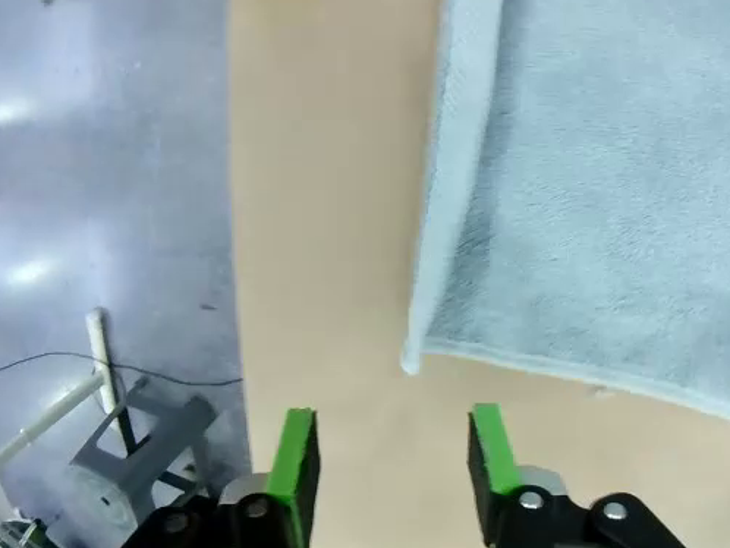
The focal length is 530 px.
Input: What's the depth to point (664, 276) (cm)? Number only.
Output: 18.9
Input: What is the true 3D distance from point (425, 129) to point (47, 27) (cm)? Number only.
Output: 167.8
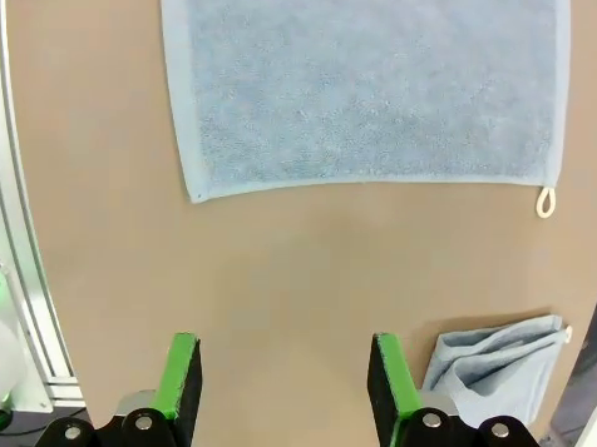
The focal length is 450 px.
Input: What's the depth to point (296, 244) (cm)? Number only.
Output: 38.3
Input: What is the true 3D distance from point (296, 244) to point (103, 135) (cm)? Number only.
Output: 18.1
